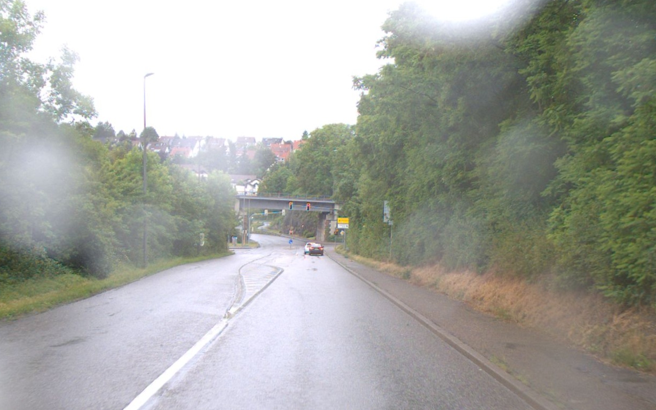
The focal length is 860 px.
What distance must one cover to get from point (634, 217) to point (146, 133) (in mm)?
36659

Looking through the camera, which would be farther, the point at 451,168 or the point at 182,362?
the point at 451,168

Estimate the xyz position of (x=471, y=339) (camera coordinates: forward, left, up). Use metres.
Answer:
(12.99, -2.17, -1.95)

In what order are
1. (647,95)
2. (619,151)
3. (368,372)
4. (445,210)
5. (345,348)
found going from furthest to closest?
(445,210) > (619,151) > (647,95) > (345,348) > (368,372)

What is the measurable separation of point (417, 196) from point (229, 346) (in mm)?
27430

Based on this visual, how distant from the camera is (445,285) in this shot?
29.1 meters

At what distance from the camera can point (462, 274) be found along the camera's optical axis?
96.6 ft

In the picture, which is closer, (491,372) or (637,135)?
(491,372)

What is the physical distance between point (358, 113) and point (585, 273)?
36.5m

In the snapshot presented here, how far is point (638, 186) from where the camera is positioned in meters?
13.6

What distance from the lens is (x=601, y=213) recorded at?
47.7 feet

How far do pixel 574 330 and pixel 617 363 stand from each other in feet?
9.59

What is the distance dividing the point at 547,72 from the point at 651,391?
1082 cm

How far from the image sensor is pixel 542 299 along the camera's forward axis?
58.8 feet

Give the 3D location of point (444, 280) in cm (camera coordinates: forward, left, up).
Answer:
(3029, -412, -253)

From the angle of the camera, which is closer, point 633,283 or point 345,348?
point 345,348

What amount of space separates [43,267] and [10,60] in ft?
29.6

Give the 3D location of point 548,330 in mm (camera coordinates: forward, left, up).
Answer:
(15858, -4087, -2207)

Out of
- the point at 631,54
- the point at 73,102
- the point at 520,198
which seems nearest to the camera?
the point at 631,54

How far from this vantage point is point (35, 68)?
24.5m

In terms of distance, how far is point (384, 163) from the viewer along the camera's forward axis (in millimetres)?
50274

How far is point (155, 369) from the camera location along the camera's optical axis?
402 inches

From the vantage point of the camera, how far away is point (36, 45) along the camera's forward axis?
24.1 metres
